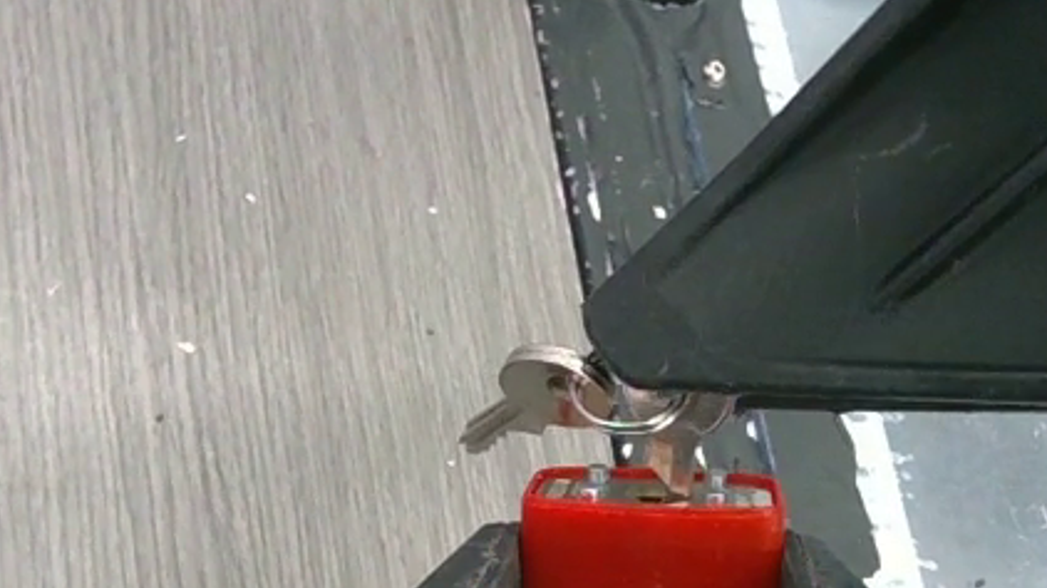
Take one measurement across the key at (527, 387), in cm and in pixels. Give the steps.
True size ≈ 1.2 cm
Edges: (518, 349), (539, 433)
Size in pixels = sqrt((539 - 518)^2 + (433 - 349)^2) = 87 px
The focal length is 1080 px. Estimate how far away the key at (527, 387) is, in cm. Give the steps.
Depth = focal length * true size / size in pixels = 1080 * 1.2 / 87 = 14.9 cm
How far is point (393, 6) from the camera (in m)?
0.35
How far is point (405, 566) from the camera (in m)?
0.30
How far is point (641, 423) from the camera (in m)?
0.14
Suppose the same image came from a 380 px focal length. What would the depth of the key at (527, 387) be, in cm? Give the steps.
Depth = focal length * true size / size in pixels = 380 * 1.2 / 87 = 5.2 cm
